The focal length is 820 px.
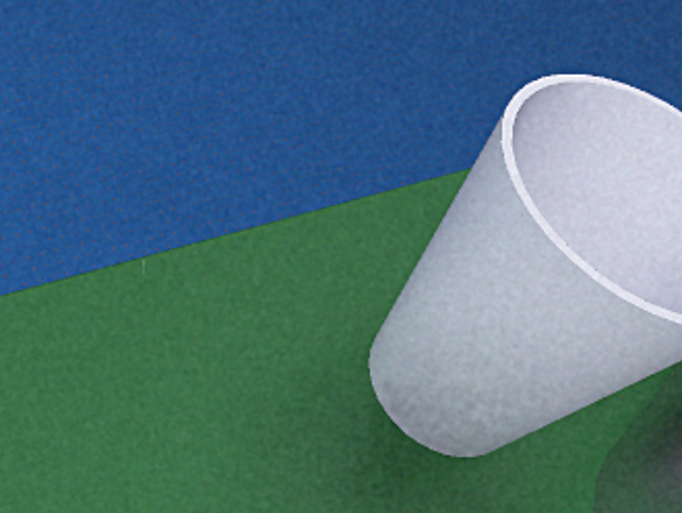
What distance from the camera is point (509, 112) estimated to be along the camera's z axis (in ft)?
0.782

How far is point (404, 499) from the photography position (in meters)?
0.278

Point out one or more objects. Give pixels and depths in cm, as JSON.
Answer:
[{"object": "cup", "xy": [544, 313], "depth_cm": 22.5}]

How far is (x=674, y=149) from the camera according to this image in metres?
0.275

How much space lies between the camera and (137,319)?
0.912 feet

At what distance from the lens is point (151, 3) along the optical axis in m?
1.708

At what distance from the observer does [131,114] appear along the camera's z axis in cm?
149.7

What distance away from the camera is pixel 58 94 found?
1457 millimetres
